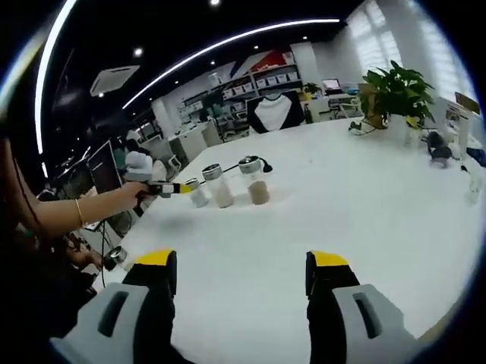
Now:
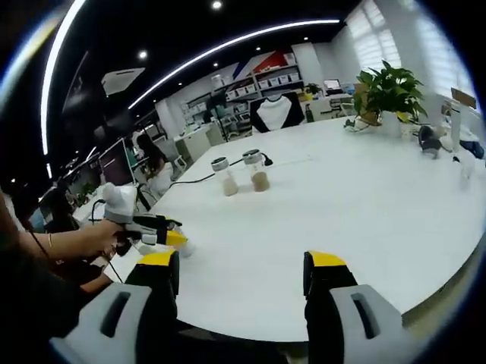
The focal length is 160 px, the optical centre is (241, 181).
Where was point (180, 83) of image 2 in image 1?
[176, 82]
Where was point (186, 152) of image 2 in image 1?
[181, 152]
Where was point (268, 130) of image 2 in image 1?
[266, 130]
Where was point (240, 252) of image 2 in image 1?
[235, 279]
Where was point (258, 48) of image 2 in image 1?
[256, 47]
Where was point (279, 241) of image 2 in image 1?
[281, 269]
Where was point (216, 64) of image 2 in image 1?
[213, 63]
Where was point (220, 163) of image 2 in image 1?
[213, 171]
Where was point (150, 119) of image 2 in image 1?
[146, 117]
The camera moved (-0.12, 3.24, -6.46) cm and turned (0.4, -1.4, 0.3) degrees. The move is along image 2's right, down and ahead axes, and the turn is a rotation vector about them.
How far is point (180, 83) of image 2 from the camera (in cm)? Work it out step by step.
Same point in image 1: (176, 82)
Lens distortion: too large to triangulate
Estimated depth ~ 471.8 cm
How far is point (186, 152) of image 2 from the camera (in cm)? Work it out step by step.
Same point in image 1: (181, 152)
Lens distortion: small
Without the rotation = (181, 152) rotated by (-0.4, 1.4, -0.3) degrees = (185, 154)
Disparity in y = 154 - 152 = 2 px, too small to triangulate
Estimated depth ~ 348.2 cm
